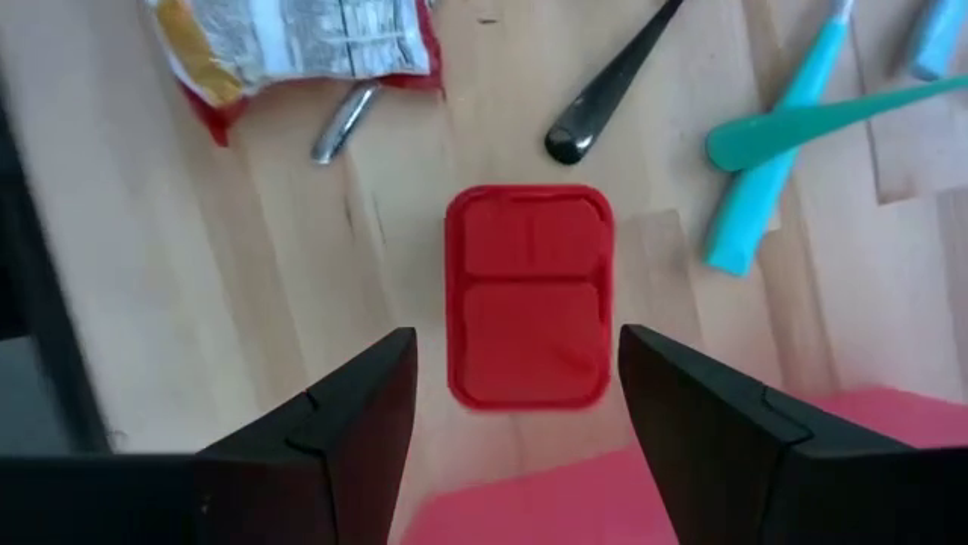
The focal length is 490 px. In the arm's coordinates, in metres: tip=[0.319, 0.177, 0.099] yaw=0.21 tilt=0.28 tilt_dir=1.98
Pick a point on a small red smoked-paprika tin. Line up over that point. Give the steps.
Small red smoked-paprika tin: at (528, 295)
Spot straight below the gripper: (525, 329)
Error right in the image ≈ 0.001 m
Error up in the image ≈ 0.009 m
Image right, in the arm's axes = (cos(yaw), sin(yaw)) = (cos(0.21), sin(0.21)) = (0.978, 0.208)
Image up, in the arm's axes = (-sin(yaw), cos(yaw)) = (-0.208, 0.978)
Move = error right × image right + error up × image up = 0.001 × (0.978, 0.208) + 0.009 × (-0.208, 0.978) = (-0.001, 0.009) m
New position = tip + move = (0.319, 0.177) + (-0.001, 0.009) = (0.318, 0.186) m
Distance to move = √((-0.001)² + 0.009²) = 0.009 m
Already lined up (within 0.02 m)? 0.009 < 0.02, so yes
